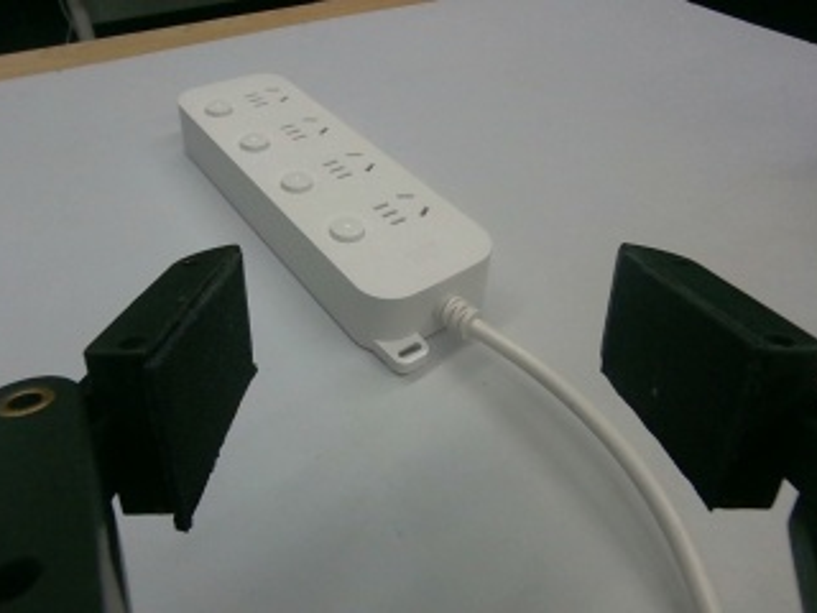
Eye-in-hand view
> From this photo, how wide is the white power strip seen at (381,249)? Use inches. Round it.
It measures about 3 inches.
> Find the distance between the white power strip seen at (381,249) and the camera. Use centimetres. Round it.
Its depth is about 23 centimetres.
